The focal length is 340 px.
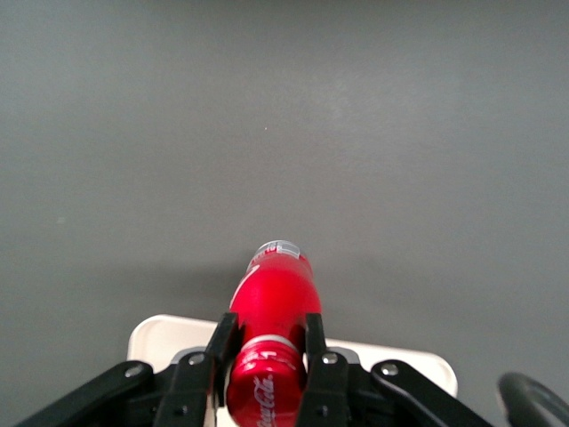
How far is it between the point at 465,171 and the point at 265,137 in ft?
0.692

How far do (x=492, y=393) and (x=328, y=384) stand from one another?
38.9 cm

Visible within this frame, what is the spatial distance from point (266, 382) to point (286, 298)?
0.164ft

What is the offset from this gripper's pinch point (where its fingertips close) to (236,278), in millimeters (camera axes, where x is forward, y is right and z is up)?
(210, -46, -16)

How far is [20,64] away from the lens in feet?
1.121

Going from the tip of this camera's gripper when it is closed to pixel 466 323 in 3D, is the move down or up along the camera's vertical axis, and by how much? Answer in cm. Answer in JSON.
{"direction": "down", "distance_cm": 6.6}

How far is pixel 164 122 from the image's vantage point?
34.9cm

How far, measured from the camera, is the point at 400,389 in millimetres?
92

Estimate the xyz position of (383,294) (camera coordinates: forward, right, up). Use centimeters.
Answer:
(36.8, 10.2, -8.7)

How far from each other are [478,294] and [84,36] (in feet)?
1.608

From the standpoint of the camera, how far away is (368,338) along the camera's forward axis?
372 millimetres

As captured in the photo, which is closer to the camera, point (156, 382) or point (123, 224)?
point (156, 382)

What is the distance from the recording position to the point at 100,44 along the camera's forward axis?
0.340m

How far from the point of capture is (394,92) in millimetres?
347

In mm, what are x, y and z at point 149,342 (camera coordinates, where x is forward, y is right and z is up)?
(368, -150, -138)

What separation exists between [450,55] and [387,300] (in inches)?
10.27

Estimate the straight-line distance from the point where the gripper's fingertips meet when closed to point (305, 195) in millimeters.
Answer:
216

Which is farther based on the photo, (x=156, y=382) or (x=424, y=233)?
(x=424, y=233)

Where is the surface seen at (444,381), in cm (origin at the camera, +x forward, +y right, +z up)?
(37.2, 17.0, -18.3)

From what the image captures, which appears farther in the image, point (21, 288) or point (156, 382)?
point (21, 288)

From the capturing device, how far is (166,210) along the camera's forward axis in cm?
35.7

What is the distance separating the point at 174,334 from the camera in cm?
36.7

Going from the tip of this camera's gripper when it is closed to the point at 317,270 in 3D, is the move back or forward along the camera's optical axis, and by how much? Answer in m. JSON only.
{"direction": "forward", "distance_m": 0.210}

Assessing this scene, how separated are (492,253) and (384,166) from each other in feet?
0.497

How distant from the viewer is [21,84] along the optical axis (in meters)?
0.343
